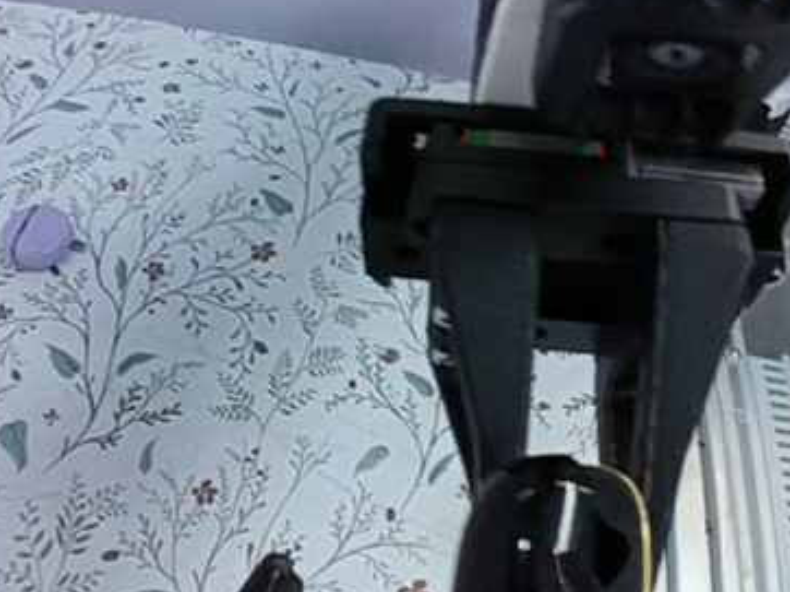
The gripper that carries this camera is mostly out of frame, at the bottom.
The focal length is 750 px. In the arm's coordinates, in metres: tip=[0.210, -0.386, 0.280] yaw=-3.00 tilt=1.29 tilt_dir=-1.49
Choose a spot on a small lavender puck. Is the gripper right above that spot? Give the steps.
Small lavender puck: pixel (40, 232)
Where the gripper would land: below the image
Error right in the image ≈ -0.213 m
Error up in the image ≈ 0.294 m
Image right, in the arm's axes = (cos(yaw), sin(yaw)) = (cos(-3.00), sin(-3.00)) = (-0.990, -0.141)
Image up, in the arm's axes = (-sin(yaw), cos(yaw)) = (0.141, -0.990)
Move = error right · image right + error up · image up = -0.213 · (-0.990, -0.141) + 0.294 · (0.141, -0.990) = (0.252, -0.261) m
New position = tip + move = (0.210, -0.386) + (0.252, -0.261) = (0.462, -0.647) m
Distance to move = √(0.252² + (-0.261)²) = 0.363 m
Lined up (within 0.02 m)? 0.363 ≥ 0.02, so no
